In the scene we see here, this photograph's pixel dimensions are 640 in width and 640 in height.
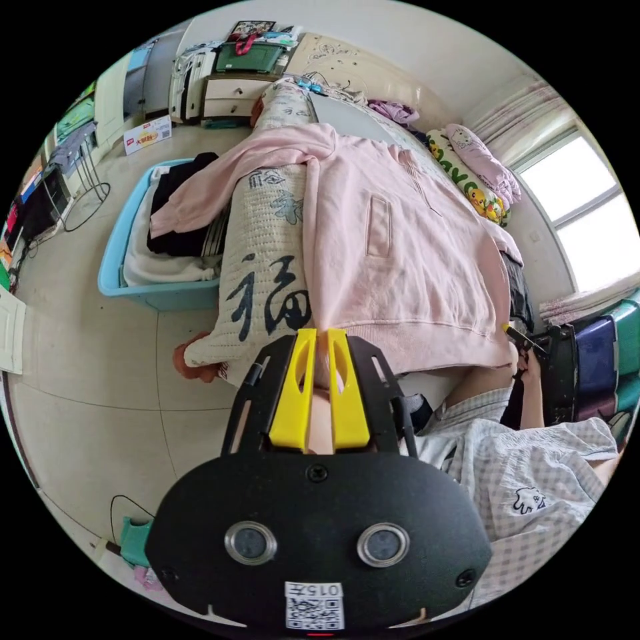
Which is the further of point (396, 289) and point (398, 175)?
point (398, 175)

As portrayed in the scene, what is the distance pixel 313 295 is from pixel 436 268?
0.325 metres

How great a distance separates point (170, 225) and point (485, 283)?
986 mm

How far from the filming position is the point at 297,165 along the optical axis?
12.51 inches

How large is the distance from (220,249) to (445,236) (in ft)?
2.157

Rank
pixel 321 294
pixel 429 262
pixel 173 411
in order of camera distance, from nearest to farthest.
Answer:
pixel 321 294 < pixel 429 262 < pixel 173 411

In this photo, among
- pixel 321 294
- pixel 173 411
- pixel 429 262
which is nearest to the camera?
pixel 321 294

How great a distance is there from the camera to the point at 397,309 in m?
0.258

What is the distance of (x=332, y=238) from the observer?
0.246m

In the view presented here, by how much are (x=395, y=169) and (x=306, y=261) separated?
0.581m

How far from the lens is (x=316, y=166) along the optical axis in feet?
1.041

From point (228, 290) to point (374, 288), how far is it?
0.204 meters

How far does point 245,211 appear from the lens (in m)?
0.269

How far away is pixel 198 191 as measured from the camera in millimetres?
352

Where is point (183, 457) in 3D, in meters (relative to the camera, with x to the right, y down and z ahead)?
(-0.547, 0.510, 0.494)

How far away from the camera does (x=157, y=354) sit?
1.803 ft

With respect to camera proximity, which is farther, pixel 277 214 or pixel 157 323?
pixel 157 323

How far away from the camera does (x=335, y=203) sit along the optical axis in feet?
0.886

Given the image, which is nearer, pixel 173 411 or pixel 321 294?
pixel 321 294

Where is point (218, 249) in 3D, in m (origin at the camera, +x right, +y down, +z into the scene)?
(-0.313, -0.227, 0.475)

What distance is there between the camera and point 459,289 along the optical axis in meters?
0.389

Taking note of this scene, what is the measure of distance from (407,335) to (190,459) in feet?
2.811

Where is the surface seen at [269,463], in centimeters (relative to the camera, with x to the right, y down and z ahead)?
(-1.7, 4.3, 4.8)
